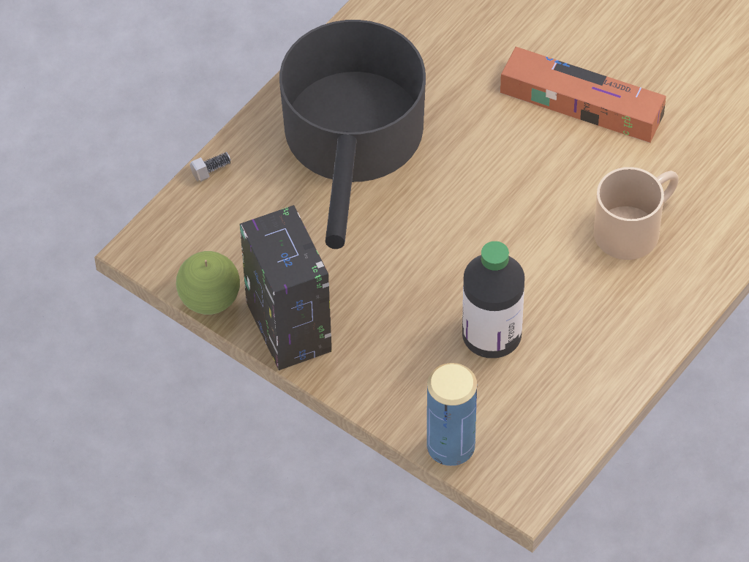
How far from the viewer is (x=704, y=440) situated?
426.6 centimetres

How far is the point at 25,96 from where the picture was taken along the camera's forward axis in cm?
464.2

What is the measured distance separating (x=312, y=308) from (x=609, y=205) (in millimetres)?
402

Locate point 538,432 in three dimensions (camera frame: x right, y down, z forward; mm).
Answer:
(181, 167, 3229)

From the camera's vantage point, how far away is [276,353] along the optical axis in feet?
10.689

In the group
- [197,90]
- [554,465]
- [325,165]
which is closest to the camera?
[554,465]

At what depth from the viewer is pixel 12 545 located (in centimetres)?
418.1

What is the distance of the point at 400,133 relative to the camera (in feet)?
11.089

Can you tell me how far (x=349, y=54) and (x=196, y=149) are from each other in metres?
1.120

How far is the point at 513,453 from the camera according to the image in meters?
3.214

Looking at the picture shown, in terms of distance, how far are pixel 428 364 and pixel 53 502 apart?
3.606 feet

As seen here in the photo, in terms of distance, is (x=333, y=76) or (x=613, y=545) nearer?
(x=333, y=76)

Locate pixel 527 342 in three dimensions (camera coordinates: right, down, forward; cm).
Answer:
(17.3, 6.9, 329.6)

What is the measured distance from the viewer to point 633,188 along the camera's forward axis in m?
3.367

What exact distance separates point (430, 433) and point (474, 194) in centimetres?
36.6

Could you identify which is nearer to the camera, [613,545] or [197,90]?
[613,545]

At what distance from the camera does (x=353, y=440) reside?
4.273 m

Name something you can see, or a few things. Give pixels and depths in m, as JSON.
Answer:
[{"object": "pot", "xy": [352, 107], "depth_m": 3.484}, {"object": "can", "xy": [451, 414], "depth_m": 3.112}]
